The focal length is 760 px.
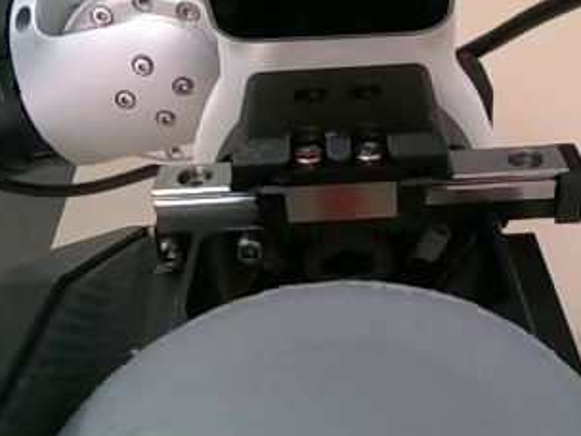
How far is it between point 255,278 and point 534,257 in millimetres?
50

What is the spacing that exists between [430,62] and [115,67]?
0.103 meters

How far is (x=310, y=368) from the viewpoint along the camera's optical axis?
7.0cm

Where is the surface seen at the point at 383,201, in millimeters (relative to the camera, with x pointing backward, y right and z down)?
(-122, 15, -3)

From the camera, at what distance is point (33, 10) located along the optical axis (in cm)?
21.3

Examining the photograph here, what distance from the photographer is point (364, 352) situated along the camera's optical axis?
0.235ft

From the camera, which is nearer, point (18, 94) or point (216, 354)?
point (216, 354)

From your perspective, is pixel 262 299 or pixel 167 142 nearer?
pixel 262 299

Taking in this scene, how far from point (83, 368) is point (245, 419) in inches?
0.80

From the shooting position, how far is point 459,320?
0.077 meters

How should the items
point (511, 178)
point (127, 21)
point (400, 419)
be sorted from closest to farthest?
1. point (400, 419)
2. point (511, 178)
3. point (127, 21)

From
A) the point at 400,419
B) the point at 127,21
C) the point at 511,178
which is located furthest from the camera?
the point at 127,21

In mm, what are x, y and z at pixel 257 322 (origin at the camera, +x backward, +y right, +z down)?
(-72, -3, 10)

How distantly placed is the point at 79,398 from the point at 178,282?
0.058 meters

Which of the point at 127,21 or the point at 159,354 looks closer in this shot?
the point at 159,354

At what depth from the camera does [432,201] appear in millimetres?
124

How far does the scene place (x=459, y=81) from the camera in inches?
5.68

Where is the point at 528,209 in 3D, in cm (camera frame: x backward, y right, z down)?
(-12.7, 4.0, -0.1)

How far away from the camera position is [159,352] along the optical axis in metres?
0.070

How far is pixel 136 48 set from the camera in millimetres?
206

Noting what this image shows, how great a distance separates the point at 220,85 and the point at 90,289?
2.98 inches

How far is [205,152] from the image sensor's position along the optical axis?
16.0 cm
